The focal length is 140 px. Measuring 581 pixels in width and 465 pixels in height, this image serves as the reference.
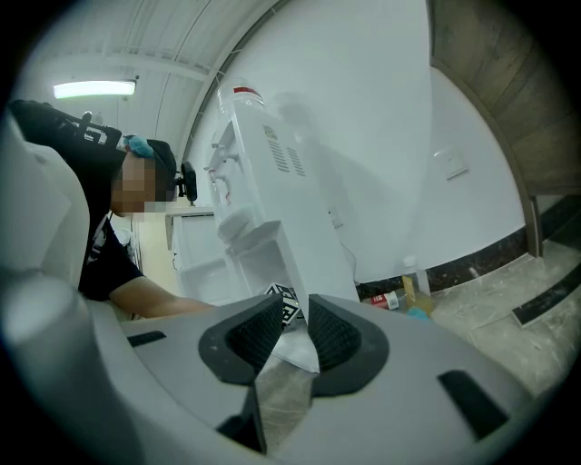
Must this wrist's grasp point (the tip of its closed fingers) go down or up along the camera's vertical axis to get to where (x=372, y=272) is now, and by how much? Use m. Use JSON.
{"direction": "down", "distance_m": 0.113}

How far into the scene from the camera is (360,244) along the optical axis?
496 mm

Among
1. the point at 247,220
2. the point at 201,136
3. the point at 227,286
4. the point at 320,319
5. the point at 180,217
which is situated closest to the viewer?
the point at 320,319

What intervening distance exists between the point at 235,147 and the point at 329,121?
0.423 m

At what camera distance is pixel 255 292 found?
46.2cm

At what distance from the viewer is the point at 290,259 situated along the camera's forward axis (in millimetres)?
295

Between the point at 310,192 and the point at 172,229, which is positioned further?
the point at 172,229

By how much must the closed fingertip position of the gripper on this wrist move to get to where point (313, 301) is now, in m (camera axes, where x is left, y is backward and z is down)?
(-0.022, 0.010, 0.002)

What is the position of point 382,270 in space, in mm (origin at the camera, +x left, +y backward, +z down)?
(-334, -450, 150)

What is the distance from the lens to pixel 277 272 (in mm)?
556

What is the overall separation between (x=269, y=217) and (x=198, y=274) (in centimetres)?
47.3

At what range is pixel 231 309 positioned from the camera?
0.252ft

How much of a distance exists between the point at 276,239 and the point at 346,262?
0.284 m

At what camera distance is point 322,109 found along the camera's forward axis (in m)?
0.509

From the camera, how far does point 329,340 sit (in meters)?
0.076

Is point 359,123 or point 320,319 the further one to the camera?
point 359,123

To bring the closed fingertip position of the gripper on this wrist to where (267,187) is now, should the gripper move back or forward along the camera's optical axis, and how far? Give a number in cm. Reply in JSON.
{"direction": "forward", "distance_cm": 20.4}

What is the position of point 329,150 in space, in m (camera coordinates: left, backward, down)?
(-0.156, -0.525, -0.338)

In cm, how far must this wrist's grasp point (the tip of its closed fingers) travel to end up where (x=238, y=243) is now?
31.1

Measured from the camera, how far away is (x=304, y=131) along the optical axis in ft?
1.907

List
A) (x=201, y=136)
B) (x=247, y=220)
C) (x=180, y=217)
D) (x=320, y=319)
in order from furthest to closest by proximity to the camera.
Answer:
(x=201, y=136) → (x=180, y=217) → (x=247, y=220) → (x=320, y=319)

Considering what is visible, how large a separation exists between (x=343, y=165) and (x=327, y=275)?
1.383ft

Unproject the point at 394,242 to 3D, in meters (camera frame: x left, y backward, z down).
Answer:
(-0.356, -0.419, 0.042)

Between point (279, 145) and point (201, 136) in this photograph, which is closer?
point (279, 145)

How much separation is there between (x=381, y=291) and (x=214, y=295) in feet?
2.198

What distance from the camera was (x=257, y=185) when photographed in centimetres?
29.0

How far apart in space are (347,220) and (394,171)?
0.250 m
